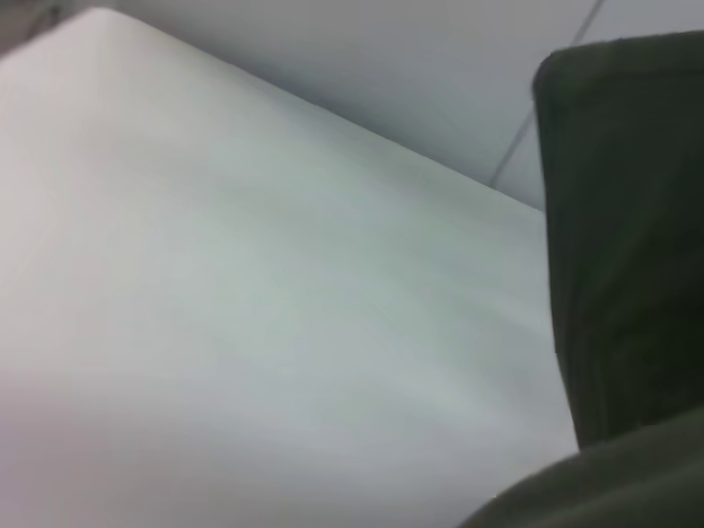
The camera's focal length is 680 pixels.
Question: What is the distance between the camera and point (77, 128) (cm)?
Answer: 39.6 cm, roughly.

Question: Which is further off, the table @ (240, 307) or point (182, 70)?
Answer: I think point (182, 70).

Question: Who's closer to the camera, point (308, 275) or point (693, 22)?
Answer: The closer one is point (308, 275).

Question: Point (50, 446) — depth (cm)?
Answer: It's roughly 21.8 cm from the lens.

Question: For this image, determine the depth of point (192, 398). Answer in cm.
Answer: It's 26.2 cm away.

Question: How far does point (174, 230) lie from the point of view of this shot (cm)?
Answer: Point (174, 230) sits about 35.4 cm away.

